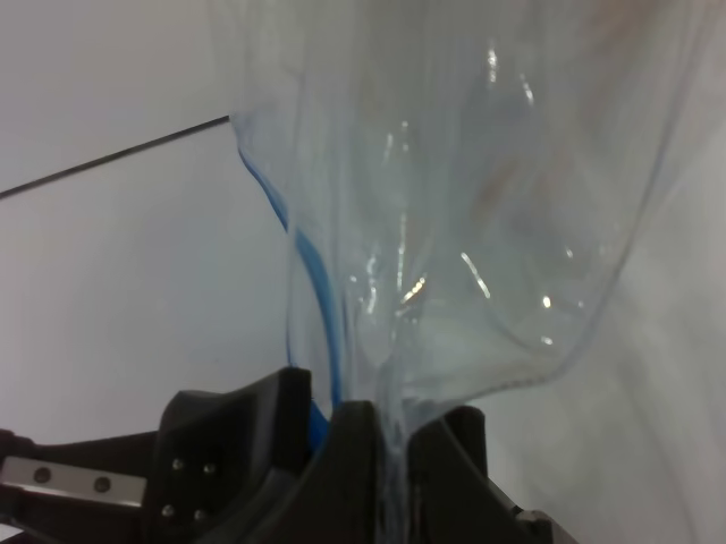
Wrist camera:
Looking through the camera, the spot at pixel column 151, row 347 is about 55.0 cm away.
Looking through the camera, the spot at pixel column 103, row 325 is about 55.2 cm away.
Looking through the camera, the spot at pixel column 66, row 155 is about 55.1 cm away.
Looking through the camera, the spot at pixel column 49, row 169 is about 55.9 cm away.
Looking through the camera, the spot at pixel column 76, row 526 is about 8.5 cm away.
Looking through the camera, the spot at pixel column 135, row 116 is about 53.3 cm away.
